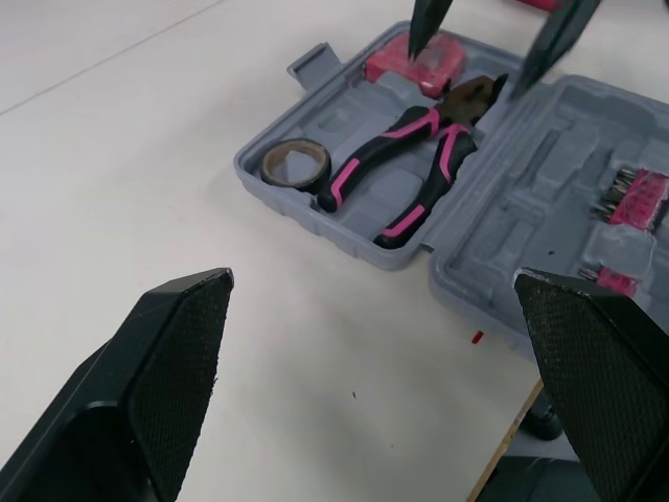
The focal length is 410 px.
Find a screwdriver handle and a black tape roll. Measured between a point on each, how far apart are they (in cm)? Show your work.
Screwdriver handle: at (416, 126), depth ≈ 25.4 cm
Black tape roll: at (275, 156), depth ≈ 25.8 cm
Difference across the image ≈ 9.0 cm
Depth difference = 25.8 − 25.4 = 0.4 cm
Distance = √(difference across the image² + depth difference²) = √(9.0² + 0.4²) = 9.0 cm
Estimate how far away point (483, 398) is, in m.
0.180
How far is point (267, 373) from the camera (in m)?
0.189
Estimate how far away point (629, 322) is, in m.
0.067
